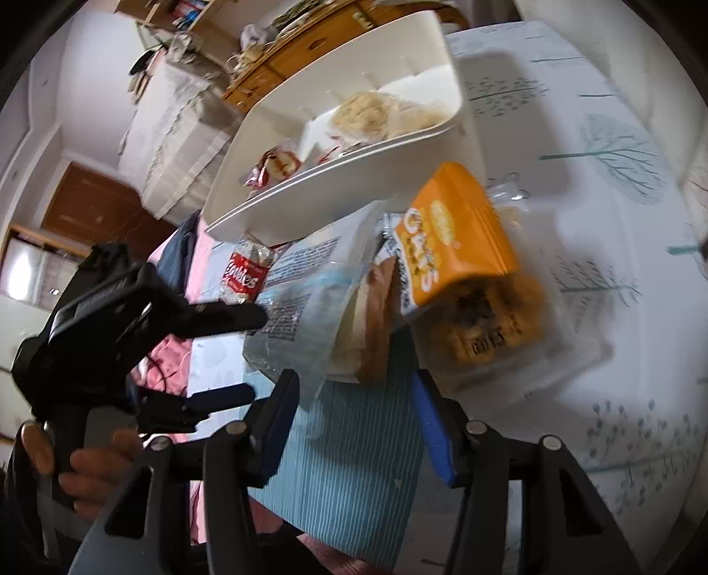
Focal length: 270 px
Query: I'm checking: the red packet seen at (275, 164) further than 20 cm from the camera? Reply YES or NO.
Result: YES.
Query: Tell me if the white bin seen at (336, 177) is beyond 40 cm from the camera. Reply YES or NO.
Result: NO.
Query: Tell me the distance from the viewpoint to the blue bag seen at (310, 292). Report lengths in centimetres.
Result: 15.3 cm.
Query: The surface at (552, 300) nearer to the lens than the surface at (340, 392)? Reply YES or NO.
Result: YES.
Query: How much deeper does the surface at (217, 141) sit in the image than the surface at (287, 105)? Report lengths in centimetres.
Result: 83.1 cm.
